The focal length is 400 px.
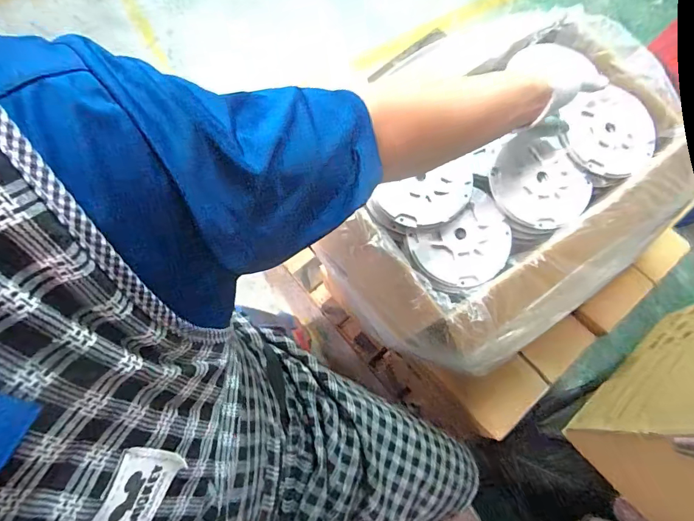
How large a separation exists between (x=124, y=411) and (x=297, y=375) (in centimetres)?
30.9

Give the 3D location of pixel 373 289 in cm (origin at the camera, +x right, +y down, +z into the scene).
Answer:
(3.5, 3.9, 53.6)

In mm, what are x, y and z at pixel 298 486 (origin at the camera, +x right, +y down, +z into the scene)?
(-53, 250, 440)

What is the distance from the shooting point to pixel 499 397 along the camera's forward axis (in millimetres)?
663

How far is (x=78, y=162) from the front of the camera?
0.143 metres

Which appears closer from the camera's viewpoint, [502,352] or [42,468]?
[42,468]

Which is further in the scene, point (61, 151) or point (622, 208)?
point (622, 208)

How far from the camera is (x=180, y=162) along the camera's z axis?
0.173m

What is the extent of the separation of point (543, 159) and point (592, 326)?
0.314 meters

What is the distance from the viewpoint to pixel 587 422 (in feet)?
1.662

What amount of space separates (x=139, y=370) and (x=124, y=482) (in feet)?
0.184

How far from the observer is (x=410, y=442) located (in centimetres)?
53.3

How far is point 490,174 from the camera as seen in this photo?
0.540 meters

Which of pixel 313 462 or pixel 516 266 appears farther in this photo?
pixel 516 266

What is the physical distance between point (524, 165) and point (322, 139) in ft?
1.223

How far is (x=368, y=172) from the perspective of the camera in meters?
0.310

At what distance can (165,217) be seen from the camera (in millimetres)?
177

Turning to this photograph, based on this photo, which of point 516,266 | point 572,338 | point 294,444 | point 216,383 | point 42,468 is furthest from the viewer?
point 572,338

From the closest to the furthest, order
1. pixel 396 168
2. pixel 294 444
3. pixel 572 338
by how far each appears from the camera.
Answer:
pixel 396 168 < pixel 294 444 < pixel 572 338

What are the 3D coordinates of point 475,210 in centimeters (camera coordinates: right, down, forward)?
(17.4, -6.8, 53.9)

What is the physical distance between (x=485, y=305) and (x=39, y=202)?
0.443m

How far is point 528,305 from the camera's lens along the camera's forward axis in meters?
0.521

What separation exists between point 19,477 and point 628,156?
676 mm
